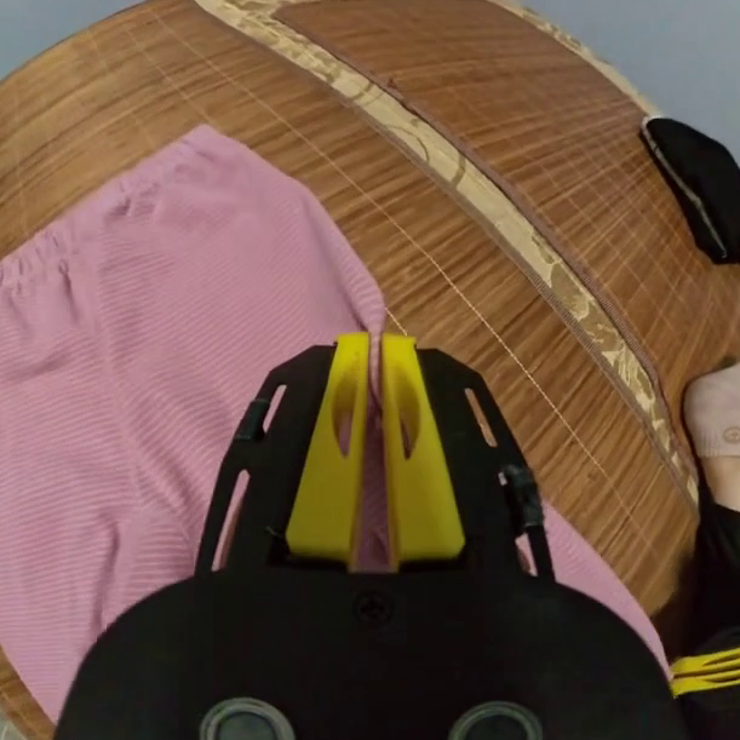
distance camera to the surface at x=545, y=168 = 349mm
the surface at x=376, y=200 depth value = 290mm
3D distance between the surface at x=607, y=315 and the surface at x=575, y=471 = 170mm
measured depth of the surface at x=607, y=315 = 310mm
true distance the surface at x=365, y=139 to the surface at x=407, y=252 = 147mm
the surface at x=575, y=471 vs the surface at x=365, y=139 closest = the surface at x=575, y=471
the surface at x=376, y=200 to the surface at x=498, y=271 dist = 132mm
camera depth of the surface at x=407, y=252 = 282mm
